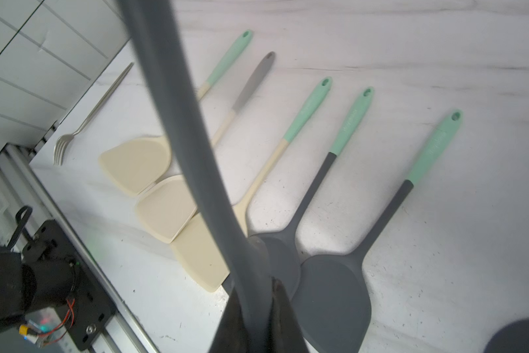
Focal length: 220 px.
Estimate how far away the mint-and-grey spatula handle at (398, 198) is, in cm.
26.9
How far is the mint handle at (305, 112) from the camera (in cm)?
31.3
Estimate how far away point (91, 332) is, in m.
0.31
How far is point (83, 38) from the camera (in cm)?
44.8
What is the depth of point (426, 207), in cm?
27.1
